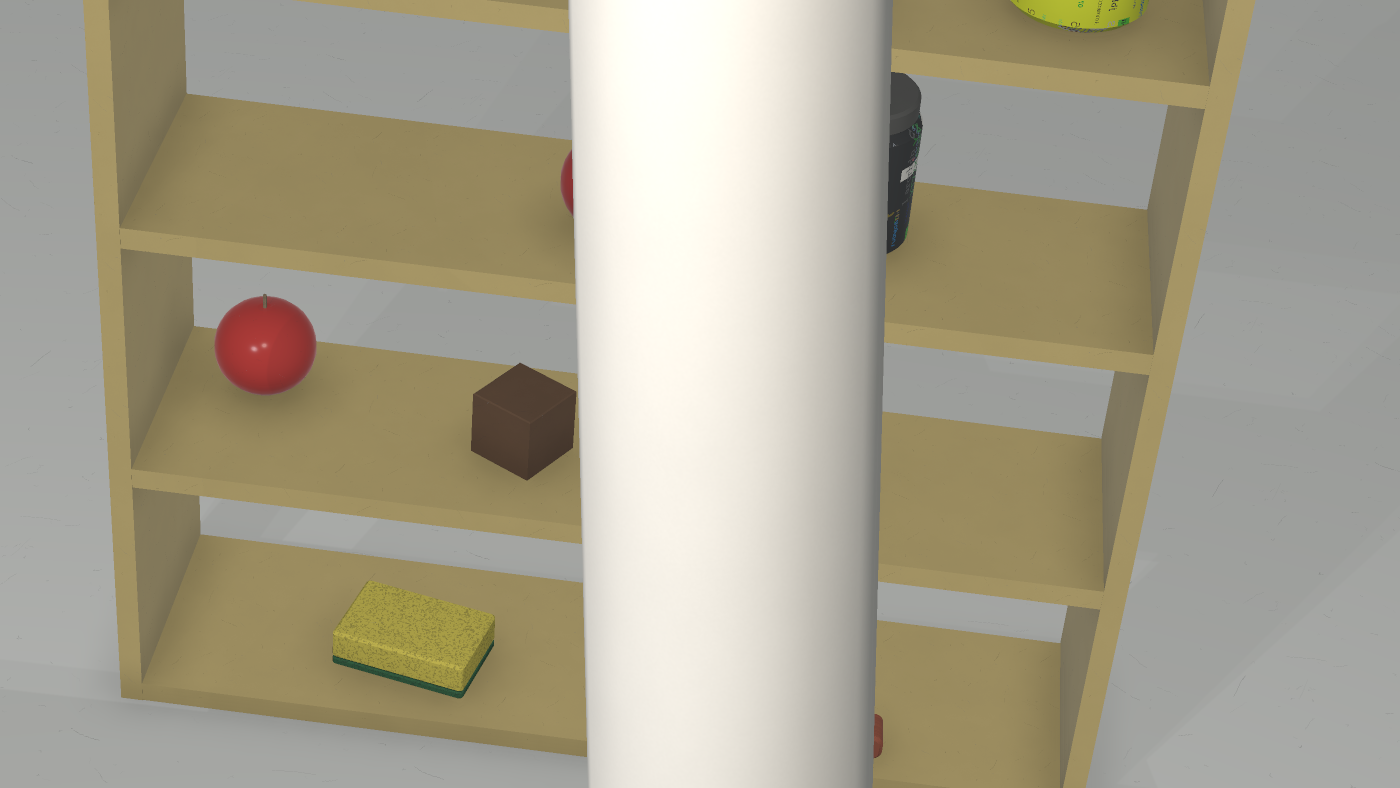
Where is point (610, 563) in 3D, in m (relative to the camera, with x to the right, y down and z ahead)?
(-0.019, 0.036, 0.607)

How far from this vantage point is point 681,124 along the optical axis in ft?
1.812

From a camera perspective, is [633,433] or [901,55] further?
[901,55]

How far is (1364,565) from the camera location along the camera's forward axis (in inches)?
88.44

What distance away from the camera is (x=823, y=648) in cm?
60.9

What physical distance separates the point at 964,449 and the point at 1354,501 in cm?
47.6

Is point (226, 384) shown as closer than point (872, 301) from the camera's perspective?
No

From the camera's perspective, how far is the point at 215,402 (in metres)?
1.962

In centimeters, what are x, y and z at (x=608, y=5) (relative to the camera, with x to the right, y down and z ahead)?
(-1.7, -7.4, 55.0)

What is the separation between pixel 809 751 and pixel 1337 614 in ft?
5.403

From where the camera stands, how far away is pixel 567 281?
5.826 ft

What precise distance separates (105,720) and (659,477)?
1.481 m

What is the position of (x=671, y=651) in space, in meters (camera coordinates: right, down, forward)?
(-0.006, 0.054, 0.604)

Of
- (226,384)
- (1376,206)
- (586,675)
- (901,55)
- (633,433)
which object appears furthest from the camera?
(1376,206)

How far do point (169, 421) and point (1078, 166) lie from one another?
3.498 feet

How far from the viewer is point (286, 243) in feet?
5.858

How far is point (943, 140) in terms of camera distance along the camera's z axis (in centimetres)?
271.9

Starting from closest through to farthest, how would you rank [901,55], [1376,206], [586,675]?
[586,675] < [901,55] < [1376,206]

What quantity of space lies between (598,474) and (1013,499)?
4.473 feet

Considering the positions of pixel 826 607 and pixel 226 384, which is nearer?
pixel 826 607

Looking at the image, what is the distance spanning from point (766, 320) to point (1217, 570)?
170.9cm

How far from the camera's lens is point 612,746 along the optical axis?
24.69 inches

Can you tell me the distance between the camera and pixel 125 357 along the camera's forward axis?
184.2 centimetres
